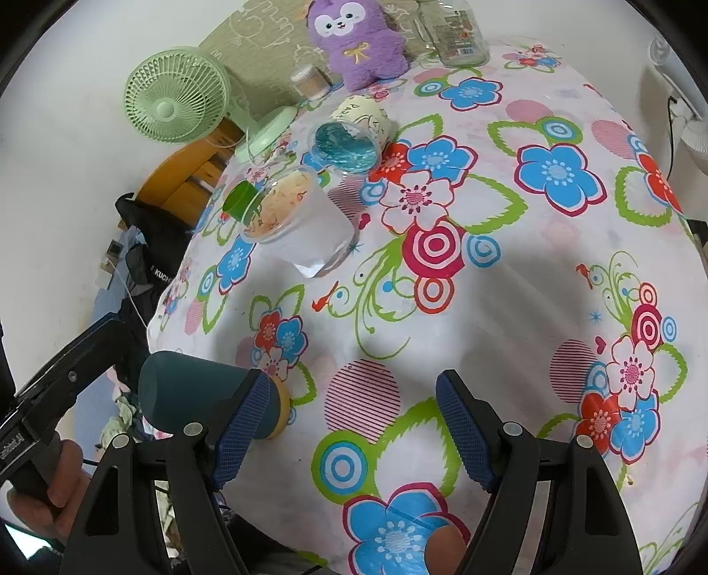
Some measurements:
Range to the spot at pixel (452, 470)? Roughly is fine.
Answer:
The spot at pixel (452, 470) sits about 13 centimetres away.
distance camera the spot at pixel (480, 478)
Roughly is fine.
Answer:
I'd say 6 centimetres.
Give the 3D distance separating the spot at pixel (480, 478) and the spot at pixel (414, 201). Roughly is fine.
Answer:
Around 21 centimetres.
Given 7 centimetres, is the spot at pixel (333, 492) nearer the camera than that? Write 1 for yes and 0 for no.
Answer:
0
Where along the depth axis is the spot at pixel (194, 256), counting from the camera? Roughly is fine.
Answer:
That's 43 centimetres.
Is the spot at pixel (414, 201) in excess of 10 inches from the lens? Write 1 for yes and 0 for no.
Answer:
0
